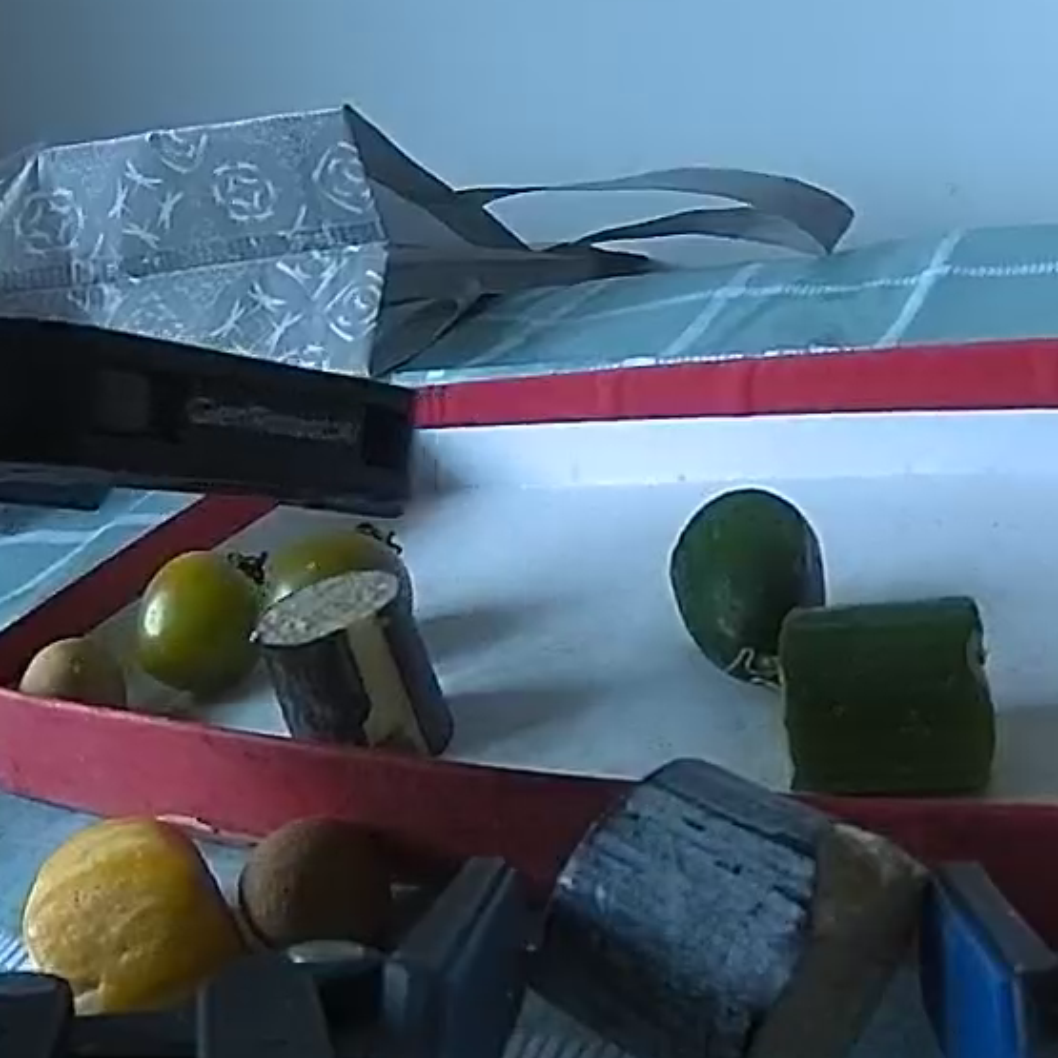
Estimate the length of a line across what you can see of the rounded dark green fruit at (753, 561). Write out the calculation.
Actual span ~ 3.7 cm
Endpoints: (701, 653), (788, 501)
Span in the image = sqrt((788 - 701)**2 + (653 - 501)**2) = 175 px
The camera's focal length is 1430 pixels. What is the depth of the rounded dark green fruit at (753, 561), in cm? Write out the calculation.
Depth = focal length * actual span / span in the image = 1430 * 3.7 / 175 = 30.2 cm
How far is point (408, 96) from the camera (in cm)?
84.8
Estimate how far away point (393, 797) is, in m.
0.233
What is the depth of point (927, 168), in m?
0.766
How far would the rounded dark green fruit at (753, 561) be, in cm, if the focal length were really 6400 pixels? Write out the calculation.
Depth = focal length * actual span / span in the image = 6400 * 3.7 / 175 = 135.3 cm
